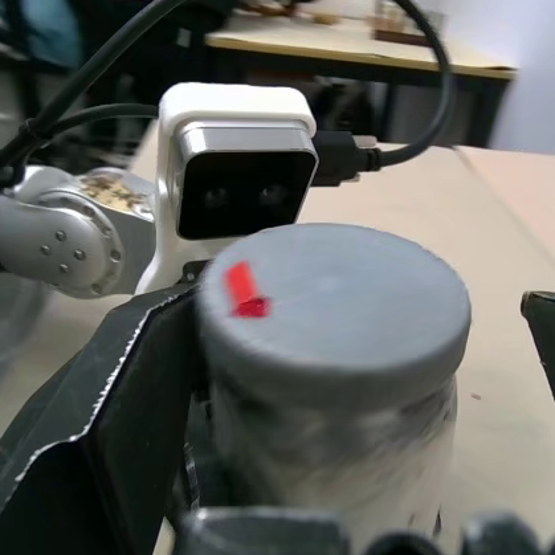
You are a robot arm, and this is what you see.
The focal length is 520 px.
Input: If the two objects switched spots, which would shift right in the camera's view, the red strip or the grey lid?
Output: The red strip.
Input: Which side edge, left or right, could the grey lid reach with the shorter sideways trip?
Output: Right.
